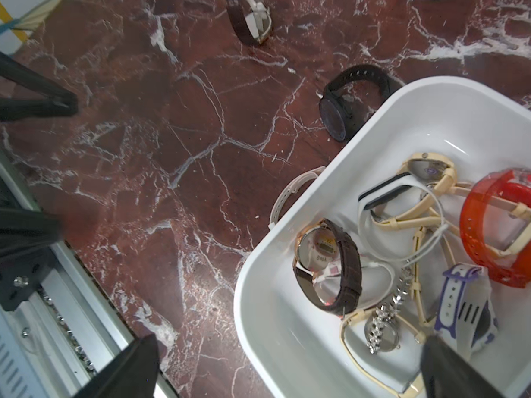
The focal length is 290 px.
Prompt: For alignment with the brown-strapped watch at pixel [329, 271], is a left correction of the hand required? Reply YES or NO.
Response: NO

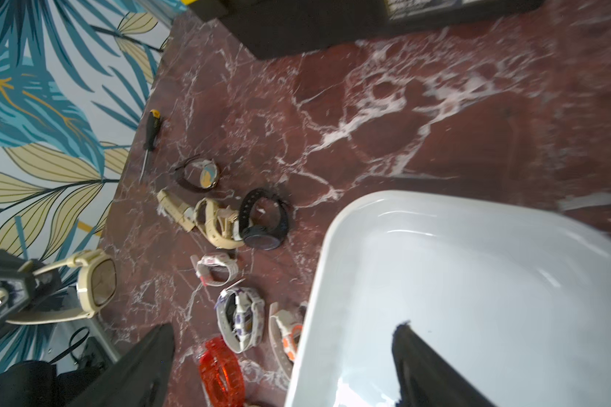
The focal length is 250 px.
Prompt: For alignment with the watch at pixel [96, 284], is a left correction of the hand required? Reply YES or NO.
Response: YES

